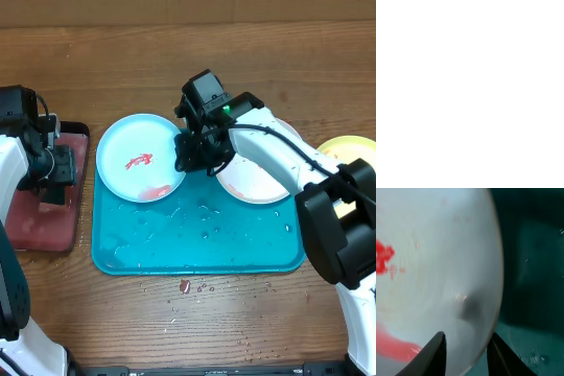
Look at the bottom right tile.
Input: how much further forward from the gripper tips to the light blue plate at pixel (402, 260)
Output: 0.035 m.
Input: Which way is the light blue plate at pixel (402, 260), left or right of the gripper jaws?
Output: Left.
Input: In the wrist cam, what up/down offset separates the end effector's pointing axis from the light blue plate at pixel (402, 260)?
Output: Up by 0.033 m.
